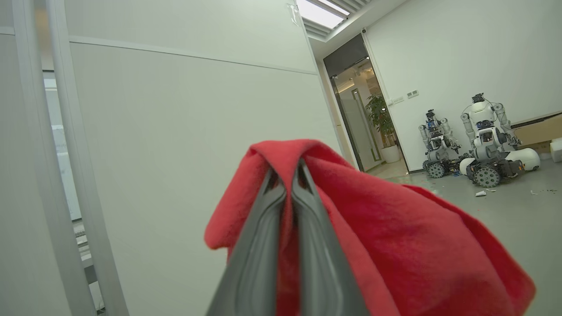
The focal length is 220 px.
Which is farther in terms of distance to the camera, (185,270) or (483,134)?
(483,134)

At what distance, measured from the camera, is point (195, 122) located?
2.052 feet

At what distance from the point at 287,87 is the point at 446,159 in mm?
3288

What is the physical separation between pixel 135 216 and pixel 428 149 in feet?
12.985

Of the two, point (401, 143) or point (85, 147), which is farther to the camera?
point (401, 143)

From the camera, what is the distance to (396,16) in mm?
3488

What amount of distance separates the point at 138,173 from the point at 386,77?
4258 mm

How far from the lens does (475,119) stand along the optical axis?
2.532 m

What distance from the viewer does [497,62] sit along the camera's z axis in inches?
106.03

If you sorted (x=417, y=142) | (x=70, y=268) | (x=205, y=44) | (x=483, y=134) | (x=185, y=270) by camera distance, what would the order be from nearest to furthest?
(x=70, y=268), (x=185, y=270), (x=205, y=44), (x=483, y=134), (x=417, y=142)

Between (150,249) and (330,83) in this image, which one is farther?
(330,83)

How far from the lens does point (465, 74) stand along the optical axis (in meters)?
2.985

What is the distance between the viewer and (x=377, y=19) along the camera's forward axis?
146.83 inches

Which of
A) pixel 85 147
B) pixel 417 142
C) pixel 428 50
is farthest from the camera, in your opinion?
pixel 417 142

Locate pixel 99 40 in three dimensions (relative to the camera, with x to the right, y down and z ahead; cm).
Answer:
(-45.3, -27.9, 51.3)

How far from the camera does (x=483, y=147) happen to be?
7.531 feet

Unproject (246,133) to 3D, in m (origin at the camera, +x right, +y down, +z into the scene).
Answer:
(-0.115, -0.063, 0.734)

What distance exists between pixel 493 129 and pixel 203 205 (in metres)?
3.234

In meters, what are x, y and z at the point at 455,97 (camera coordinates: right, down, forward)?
(2.624, -0.819, 3.135)

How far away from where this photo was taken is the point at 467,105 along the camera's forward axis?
119.64 inches

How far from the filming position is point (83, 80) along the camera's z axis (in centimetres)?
47.5

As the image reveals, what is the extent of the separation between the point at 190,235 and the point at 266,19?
0.930 m

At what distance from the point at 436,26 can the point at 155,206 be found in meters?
4.230
